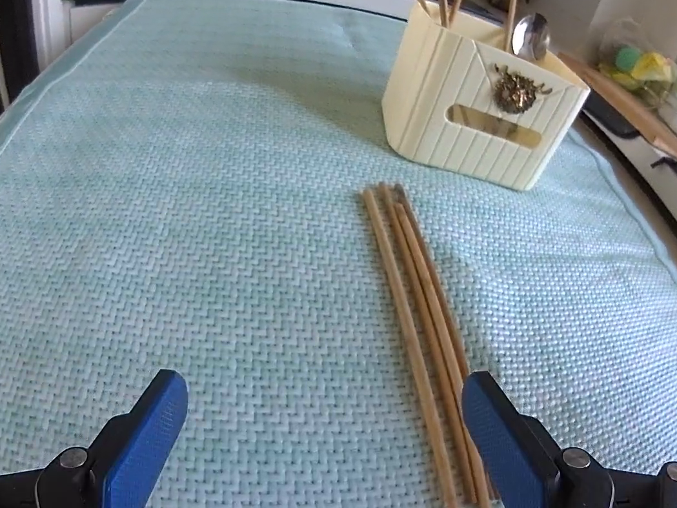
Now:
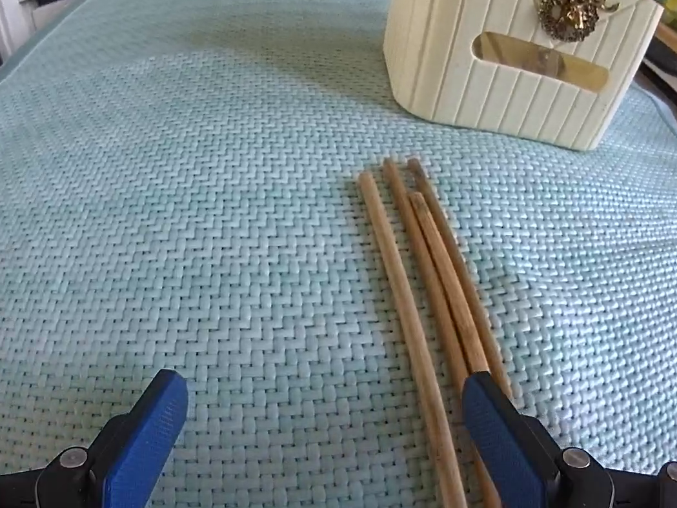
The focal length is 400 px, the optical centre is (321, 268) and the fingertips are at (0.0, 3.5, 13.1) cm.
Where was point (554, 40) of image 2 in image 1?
[502, 112]
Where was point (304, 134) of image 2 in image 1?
[327, 159]
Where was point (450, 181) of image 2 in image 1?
[421, 200]
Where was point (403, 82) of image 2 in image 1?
[395, 131]
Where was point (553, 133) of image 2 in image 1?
[497, 176]
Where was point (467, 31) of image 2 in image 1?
[444, 103]
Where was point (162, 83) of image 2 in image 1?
[220, 105]
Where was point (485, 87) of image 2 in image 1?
[451, 141]
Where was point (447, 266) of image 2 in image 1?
[418, 253]
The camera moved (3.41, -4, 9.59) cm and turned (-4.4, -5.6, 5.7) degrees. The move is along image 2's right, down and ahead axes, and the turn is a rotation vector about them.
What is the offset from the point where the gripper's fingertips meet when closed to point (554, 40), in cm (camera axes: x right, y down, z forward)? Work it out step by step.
Same point in image 1: (502, 112)
Lens distortion: too large to triangulate
Estimated depth ≈ 16.4 cm
Right of the camera ≈ 12.6 cm
Down from the camera ≈ -12.4 cm
Offset = (right, down, depth) − fingertips = (12.6, -12.4, 16.4) − (0.0, 3.5, 13.1) = (12.6, -15.9, 3.3) cm
Is that point where the fingertips would close? no
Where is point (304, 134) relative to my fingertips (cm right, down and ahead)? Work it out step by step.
Same point in image 1: (327, 159)
Lens distortion: small
Corrected for the turn = (327, 159) rotated by (4.4, 5.6, -5.7) degrees = (354, 123)
Disparity in x = 354 − 304 = 50 px
Pixels from centre = 354 − 321 = 33 px
Depth = (focal length × move right − pixels from centre × move ahead) / disparity = (400 × 3.41 − 33 × 9.59) / 50 = (1364 − 316.47) / 50 = 1047.53 / 50 = 21.0 cm
Right of the camera ≈ -1.0 cm
Down from the camera ≈ -7.4 cm
Offset = (right, down, depth) − fingertips = (-1.0, -7.4, 21.0) − (0.0, 3.5, 13.1) = (-1.0, -10.9, 7.9) cm
Is that point where the fingertips would close? no
